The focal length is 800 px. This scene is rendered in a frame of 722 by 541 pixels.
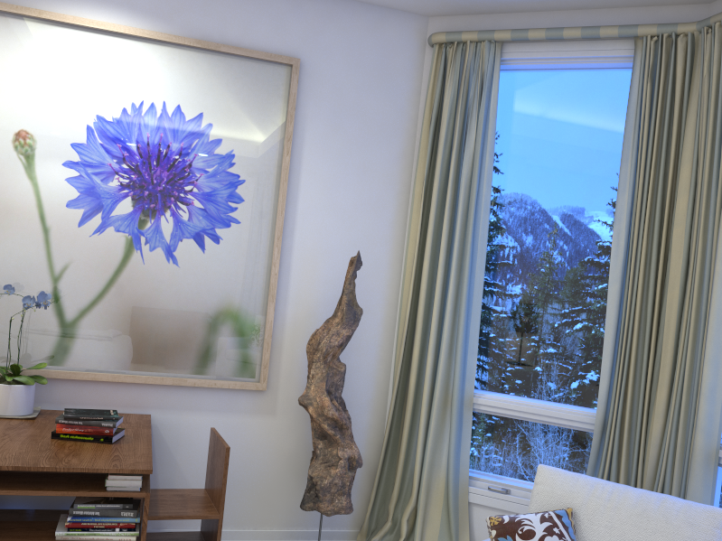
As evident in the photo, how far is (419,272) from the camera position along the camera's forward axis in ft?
12.0

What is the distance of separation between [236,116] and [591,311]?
1.74 metres

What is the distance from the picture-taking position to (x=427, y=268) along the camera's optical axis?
11.7ft

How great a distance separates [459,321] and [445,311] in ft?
0.25

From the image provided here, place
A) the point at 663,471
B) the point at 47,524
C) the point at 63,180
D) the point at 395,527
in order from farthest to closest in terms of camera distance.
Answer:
the point at 395,527, the point at 63,180, the point at 663,471, the point at 47,524

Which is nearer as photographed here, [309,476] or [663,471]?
[663,471]

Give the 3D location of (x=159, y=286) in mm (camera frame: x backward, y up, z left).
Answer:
(-3431, -70, 850)

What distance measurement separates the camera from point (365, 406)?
3.68 meters

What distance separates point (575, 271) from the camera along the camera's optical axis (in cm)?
341

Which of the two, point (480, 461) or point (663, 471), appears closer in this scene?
point (663, 471)

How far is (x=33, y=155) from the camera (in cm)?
330

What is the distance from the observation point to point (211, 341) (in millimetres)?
3490

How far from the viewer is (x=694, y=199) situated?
303 cm

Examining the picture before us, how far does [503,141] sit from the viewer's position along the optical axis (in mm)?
3594

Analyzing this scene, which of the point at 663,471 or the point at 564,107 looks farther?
the point at 564,107

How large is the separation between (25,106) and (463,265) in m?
1.91

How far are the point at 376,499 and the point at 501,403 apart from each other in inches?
29.6

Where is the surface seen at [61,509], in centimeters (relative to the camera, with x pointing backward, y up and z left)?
(-335, -99, 124)

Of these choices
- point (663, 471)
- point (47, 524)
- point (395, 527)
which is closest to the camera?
point (47, 524)

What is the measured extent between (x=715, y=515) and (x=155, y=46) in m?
2.75

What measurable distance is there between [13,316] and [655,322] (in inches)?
101

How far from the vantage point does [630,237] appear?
3.21 m

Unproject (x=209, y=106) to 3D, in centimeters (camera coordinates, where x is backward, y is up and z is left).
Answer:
(-347, 70, 64)
